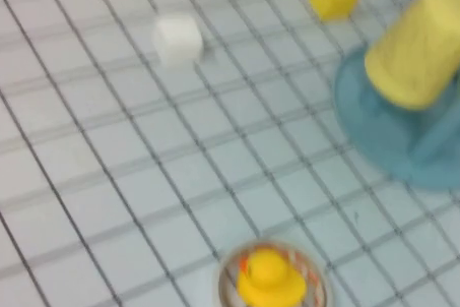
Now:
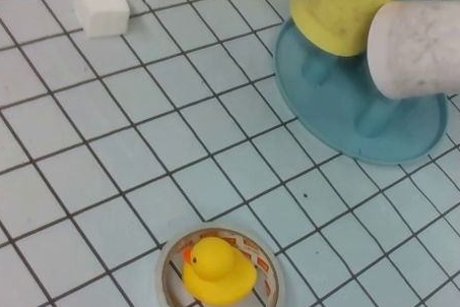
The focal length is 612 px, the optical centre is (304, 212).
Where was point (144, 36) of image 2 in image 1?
[215, 67]
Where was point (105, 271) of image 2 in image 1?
[166, 275]
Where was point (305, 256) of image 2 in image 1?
[353, 274]
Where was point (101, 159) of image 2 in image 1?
[170, 175]
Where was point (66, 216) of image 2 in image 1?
[137, 224]
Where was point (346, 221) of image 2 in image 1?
[395, 242]
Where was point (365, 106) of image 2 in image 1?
[417, 134]
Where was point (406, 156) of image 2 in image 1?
[457, 182]
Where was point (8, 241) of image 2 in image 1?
[86, 244]
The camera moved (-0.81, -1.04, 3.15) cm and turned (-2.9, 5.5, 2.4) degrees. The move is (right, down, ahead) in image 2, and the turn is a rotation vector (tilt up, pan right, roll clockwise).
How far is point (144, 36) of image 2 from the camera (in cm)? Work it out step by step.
Same point in image 1: (215, 67)
Lens distortion: small
Corrected for the turn = (215, 67) rotated by (2.9, -5.5, -2.4) degrees = (145, 36)
Shift in x = 145 − 144 = 1 px, too small to triangulate
Depth ≈ 52.6 cm
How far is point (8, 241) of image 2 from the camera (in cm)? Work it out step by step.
Same point in image 1: (86, 244)
Lens distortion: small
Corrected for the turn = (86, 244) rotated by (2.9, -5.5, -2.4) degrees = (19, 224)
Shift in y = 224 − 241 = -17 px
Pixels from centre = 224 − 212 = 12 px
Depth = (focal length × move down − pixels from centre × move ahead) / shift = (612 × (-1.04) − 12 × 3.15) / (-17) = (-636.48 − 37.8) / (-17) = -674.28 / (-17) = 39.7 cm
